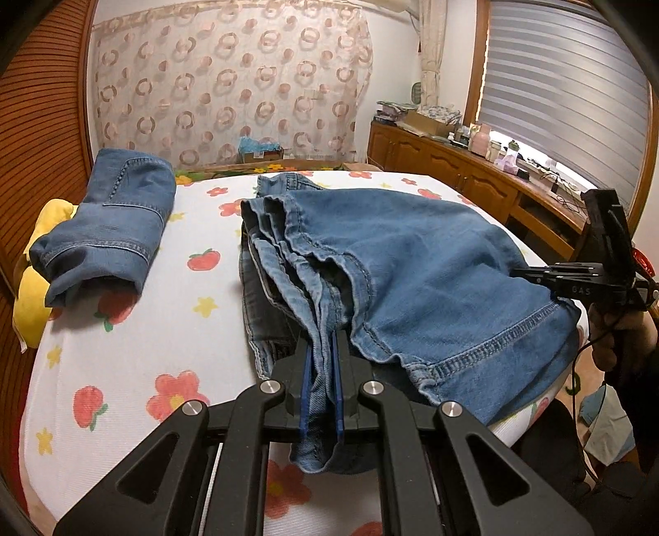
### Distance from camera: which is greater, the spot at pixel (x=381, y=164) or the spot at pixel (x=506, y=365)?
The spot at pixel (x=381, y=164).

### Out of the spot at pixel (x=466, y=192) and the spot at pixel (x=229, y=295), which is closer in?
The spot at pixel (x=229, y=295).

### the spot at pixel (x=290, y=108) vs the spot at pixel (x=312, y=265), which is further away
The spot at pixel (x=290, y=108).

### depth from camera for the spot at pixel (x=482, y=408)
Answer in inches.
Around 4.1 in.

